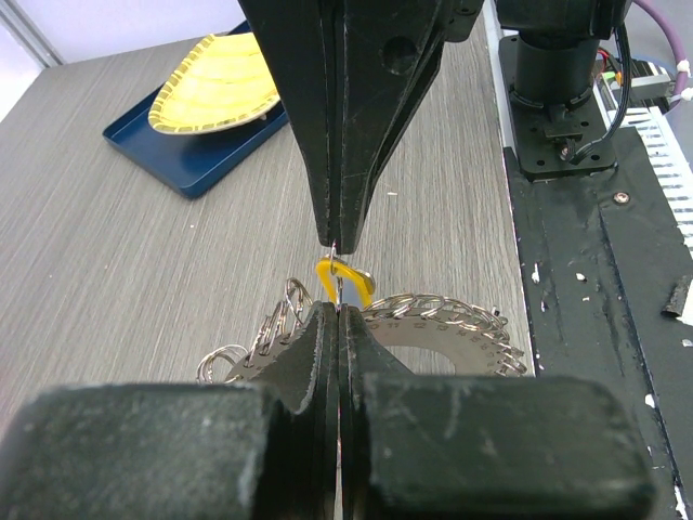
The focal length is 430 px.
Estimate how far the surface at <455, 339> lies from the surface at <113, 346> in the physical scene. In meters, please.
0.300 meters.

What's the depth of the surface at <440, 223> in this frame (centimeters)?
34.0 centimeters.

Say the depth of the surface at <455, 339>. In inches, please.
6.7 inches.

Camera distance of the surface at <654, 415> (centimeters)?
23.3 centimeters.

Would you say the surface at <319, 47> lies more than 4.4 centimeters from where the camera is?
Yes.

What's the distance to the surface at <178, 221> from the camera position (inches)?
16.3 inches.

